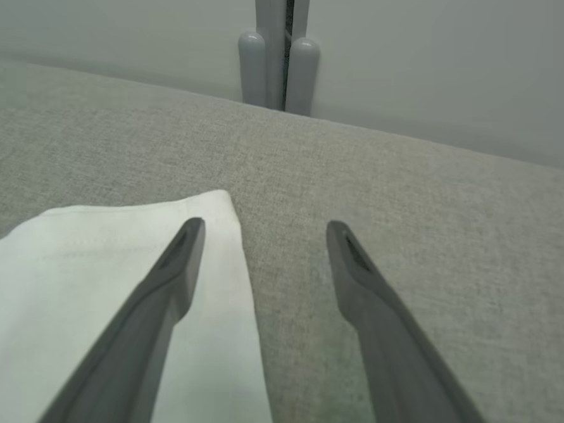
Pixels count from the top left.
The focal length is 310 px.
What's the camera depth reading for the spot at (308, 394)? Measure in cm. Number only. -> 10.8
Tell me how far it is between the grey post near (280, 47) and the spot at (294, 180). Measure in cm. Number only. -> 29.7
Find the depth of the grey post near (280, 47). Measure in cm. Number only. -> 39.1
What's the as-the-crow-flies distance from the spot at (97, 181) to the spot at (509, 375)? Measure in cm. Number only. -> 19.9
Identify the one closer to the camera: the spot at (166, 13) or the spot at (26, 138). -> spot at (26, 138)
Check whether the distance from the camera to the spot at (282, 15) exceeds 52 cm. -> Nope.
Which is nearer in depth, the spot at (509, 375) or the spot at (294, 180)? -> spot at (509, 375)
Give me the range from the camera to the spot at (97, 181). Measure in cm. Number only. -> 15.1
